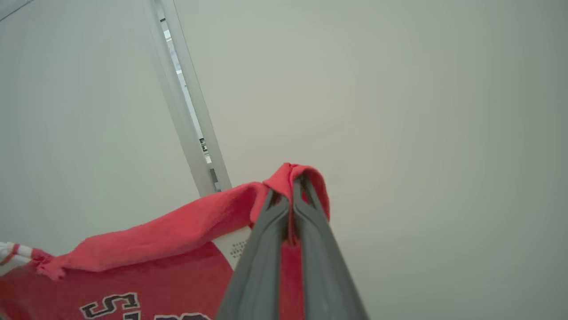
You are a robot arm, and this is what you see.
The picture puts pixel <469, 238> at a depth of 47.2 cm.
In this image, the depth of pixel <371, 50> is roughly 43.7 cm.
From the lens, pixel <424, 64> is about 42.8 cm away.
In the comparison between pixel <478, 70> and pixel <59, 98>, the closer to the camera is pixel <478, 70>.
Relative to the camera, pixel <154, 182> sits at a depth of 53.7 cm.
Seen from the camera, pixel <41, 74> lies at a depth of 53.5 cm.
